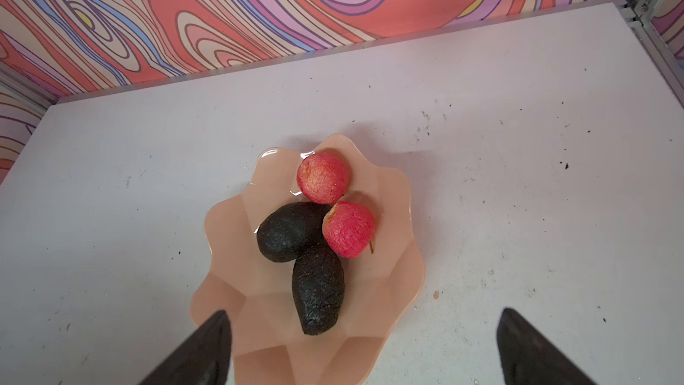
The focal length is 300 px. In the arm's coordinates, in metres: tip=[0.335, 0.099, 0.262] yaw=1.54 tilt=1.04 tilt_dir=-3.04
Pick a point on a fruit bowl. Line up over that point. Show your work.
Fruit bowl: pixel (284, 360)
Going straight down, the gripper lands at: (413, 343)
Error right in the picture ≈ -0.123 m
Error up in the picture ≈ -0.012 m
Picture right, in the arm's axes = (cos(yaw), sin(yaw)) = (cos(1.54), sin(1.54)) = (0.031, 1.000)
Picture up, in the arm's axes = (-sin(yaw), cos(yaw)) = (-1.000, 0.031)
Move = error right * picture right + error up * picture up = -0.123 * (0.031, 1.000) + (-0.012) * (-1.000, 0.031) = (0.008, -0.123) m
New position = tip + move = (0.335, 0.099) + (0.008, -0.123) = (0.343, -0.024) m
Distance to move = sqrt(0.008^2 + (-0.123)^2) = 0.123 m
Lined up to begin with (within 0.02 m)? 0.123 >= 0.02, so no
